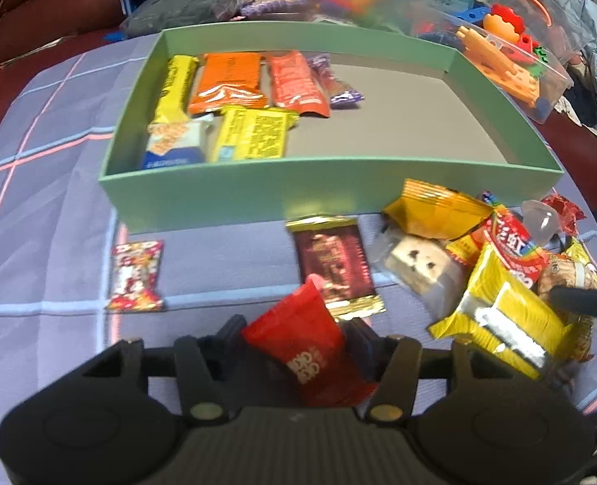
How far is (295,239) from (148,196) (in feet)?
0.31

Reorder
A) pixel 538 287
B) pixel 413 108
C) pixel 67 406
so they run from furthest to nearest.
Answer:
pixel 413 108, pixel 538 287, pixel 67 406

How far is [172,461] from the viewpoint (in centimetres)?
4.2

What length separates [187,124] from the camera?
0.22 m

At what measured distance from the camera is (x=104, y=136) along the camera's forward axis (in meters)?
0.24

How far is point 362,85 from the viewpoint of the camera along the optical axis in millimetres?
316

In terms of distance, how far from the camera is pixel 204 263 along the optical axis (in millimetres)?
186

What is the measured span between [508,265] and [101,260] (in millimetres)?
281

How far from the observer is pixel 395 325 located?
7.07 inches

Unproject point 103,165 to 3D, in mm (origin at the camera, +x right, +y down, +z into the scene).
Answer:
(-112, -45, 146)

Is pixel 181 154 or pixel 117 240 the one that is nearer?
pixel 117 240

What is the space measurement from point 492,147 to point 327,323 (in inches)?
11.91

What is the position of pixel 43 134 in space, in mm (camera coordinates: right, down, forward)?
(-283, -123, 236)

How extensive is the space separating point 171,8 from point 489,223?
54.4 cm

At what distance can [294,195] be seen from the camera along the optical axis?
0.19m

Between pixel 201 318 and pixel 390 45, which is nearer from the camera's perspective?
pixel 201 318

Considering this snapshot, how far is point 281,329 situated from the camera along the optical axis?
0.484 feet

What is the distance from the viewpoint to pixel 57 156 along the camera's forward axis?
0.22 metres

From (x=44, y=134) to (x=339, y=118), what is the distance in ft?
1.06

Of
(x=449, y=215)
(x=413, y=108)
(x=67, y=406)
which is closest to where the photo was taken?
(x=67, y=406)

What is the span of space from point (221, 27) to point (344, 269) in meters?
0.29

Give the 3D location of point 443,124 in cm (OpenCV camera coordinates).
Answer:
(16.4, -13.4, 30.0)
